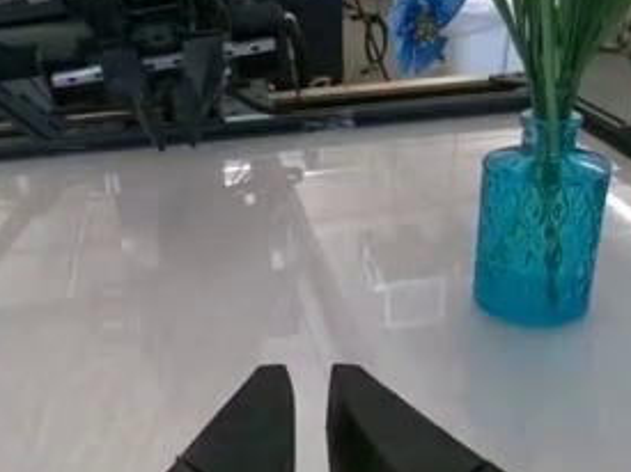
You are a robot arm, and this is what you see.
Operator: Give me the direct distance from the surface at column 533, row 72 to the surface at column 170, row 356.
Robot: The segment joining the surface at column 533, row 72 and the surface at column 170, row 356 has a length of 23.5 cm.
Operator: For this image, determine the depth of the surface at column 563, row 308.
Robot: Measured from the camera, the surface at column 563, row 308 is 40.7 cm away.
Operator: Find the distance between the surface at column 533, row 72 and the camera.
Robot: In this image, the depth of the surface at column 533, row 72 is roughly 37.5 cm.
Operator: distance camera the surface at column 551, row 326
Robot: The estimated depth of the surface at column 551, row 326 from the camera is 41.3 cm.
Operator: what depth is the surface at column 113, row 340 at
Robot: Seen from the camera, the surface at column 113, row 340 lies at a depth of 41.3 cm.
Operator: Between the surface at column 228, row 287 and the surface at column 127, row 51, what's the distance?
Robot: The distance separating the surface at column 228, row 287 and the surface at column 127, row 51 is roughly 19.3 cm.
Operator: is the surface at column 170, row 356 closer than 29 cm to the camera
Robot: no
